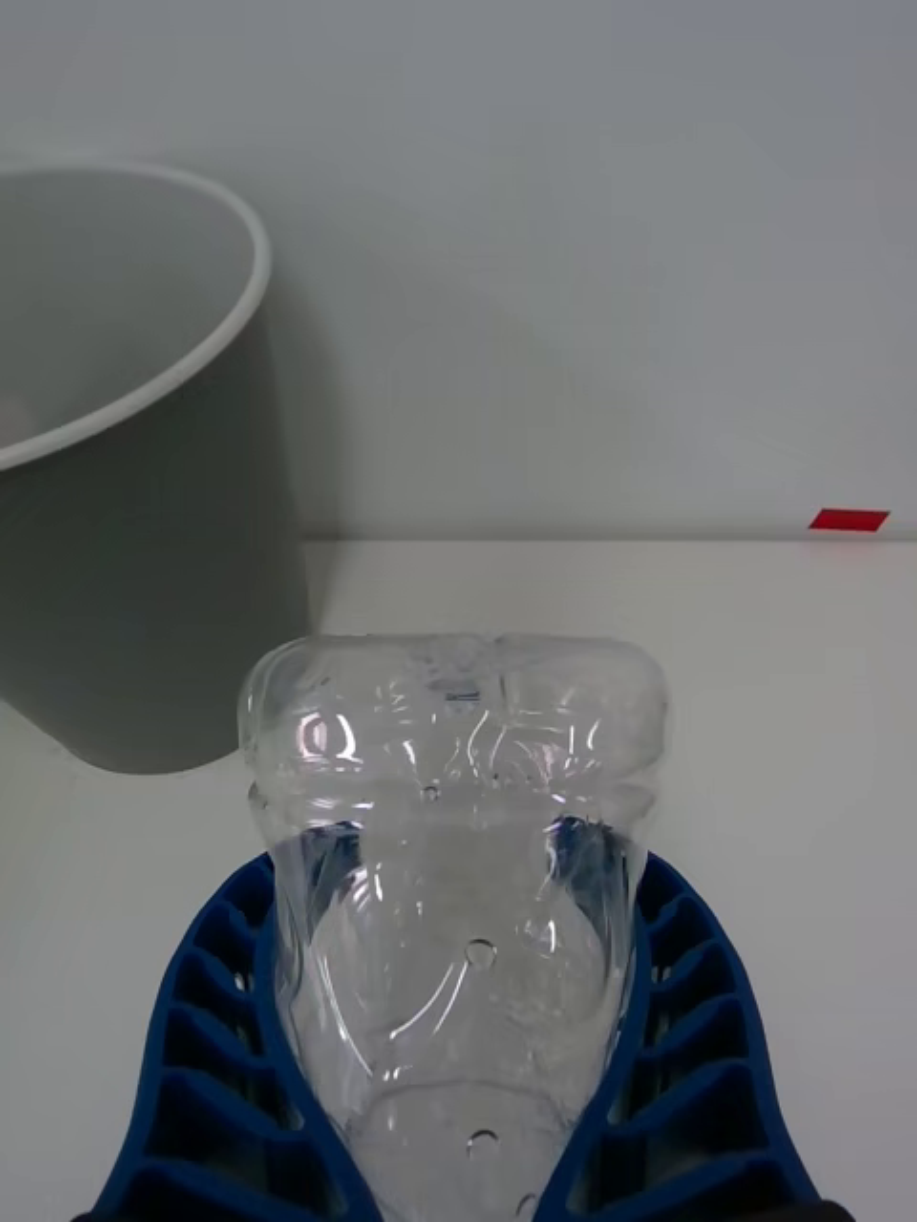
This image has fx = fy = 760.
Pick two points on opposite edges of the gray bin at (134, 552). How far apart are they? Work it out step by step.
True size ≈ 28.3 cm
Opposite edges: (154, 168), (154, 774)
Size in pixels = 774 - 168 = 606 px
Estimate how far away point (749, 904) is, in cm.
34.7
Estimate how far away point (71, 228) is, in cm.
33.1
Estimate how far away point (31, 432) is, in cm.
39.5
